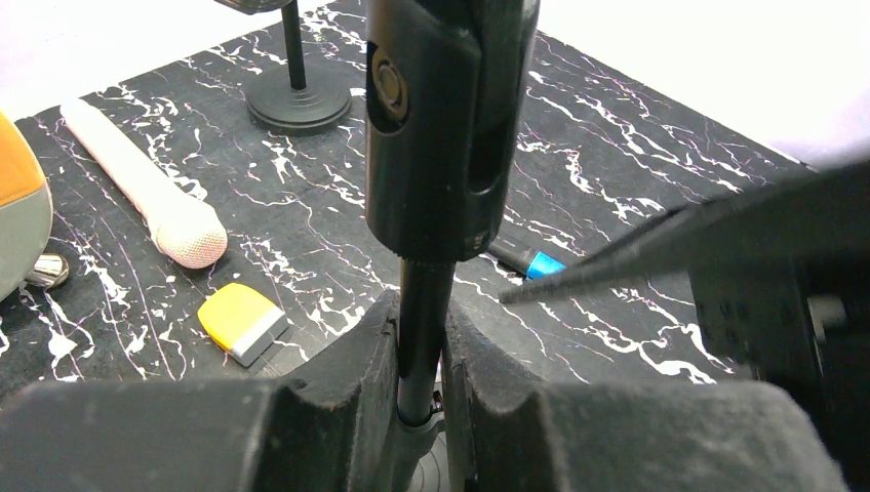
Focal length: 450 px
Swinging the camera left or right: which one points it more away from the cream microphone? right
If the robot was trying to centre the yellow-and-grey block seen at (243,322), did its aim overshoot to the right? yes
